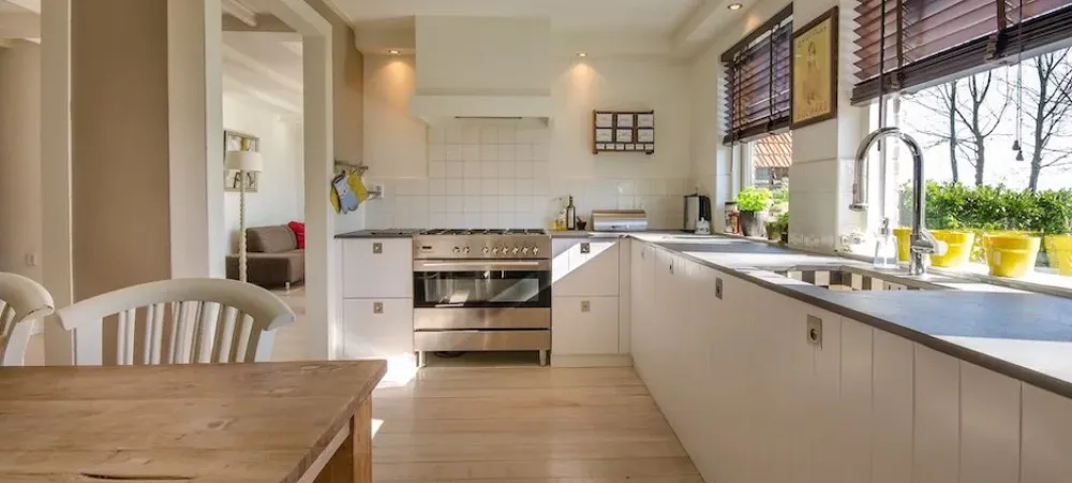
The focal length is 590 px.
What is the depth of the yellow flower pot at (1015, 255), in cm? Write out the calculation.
Edge pixels: (984, 244), (1040, 244)
Physical size ≈ 14.5 cm
Size in pixels = 1040 − 984 = 56 px
Distance from the camera = focal length × physical size / size in pixels = 590 × 14.5 / 56 = 152.8 cm
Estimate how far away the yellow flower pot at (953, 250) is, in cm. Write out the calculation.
Edge pixels: (932, 234), (974, 234)
Physical size ≈ 12.7 cm
Size in pixels = 974 − 932 = 42 px
Distance from the camera = focal length × physical size / size in pixels = 590 × 12.7 / 42 = 178.4 cm
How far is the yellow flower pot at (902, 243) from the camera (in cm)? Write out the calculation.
Edge pixels: (902, 227), (902, 263)
Physical size ≈ 11.9 cm
Size in pixels = 263 − 227 = 36 px
Distance from the camera = focal length × physical size / size in pixels = 590 × 11.9 / 36 = 195.0 cm
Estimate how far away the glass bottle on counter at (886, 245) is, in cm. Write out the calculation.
Edge pixels: (884, 217), (884, 267)
Physical size ≈ 16.8 cm
Size in pixels = 267 − 217 = 50 px
Distance from the camera = focal length × physical size / size in pixels = 590 × 16.8 / 50 = 198.2 cm
